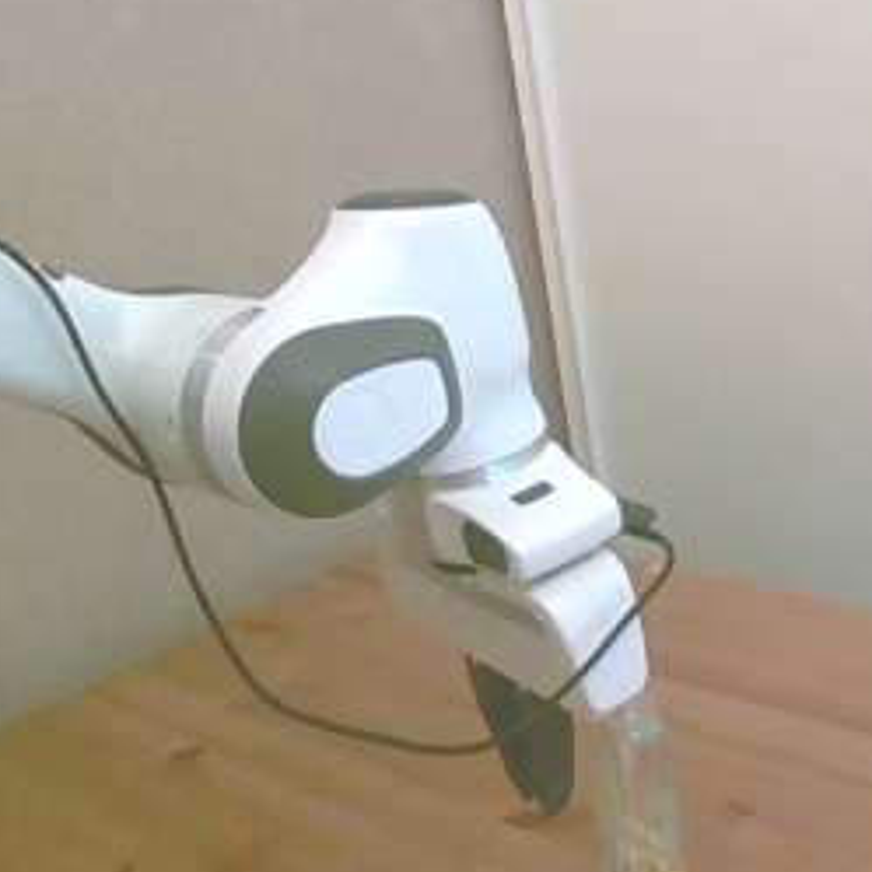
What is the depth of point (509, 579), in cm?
65.5
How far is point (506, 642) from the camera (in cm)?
70.2
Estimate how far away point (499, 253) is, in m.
0.659
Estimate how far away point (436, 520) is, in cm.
66.7
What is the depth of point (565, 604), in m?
0.642
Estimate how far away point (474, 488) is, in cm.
66.4
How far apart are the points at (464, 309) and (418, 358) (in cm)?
4.4
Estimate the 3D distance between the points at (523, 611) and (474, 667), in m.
0.098
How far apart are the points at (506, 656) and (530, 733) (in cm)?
5.5
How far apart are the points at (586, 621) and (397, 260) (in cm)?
19.0
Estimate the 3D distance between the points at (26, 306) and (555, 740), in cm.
34.4
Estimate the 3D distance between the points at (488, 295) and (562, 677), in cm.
18.8
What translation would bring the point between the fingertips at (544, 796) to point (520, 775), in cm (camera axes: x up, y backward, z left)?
1.1, -0.2, 1.4
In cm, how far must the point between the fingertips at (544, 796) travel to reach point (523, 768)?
1.9
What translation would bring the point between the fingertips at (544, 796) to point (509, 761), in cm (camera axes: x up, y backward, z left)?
2.1, 0.4, 1.9
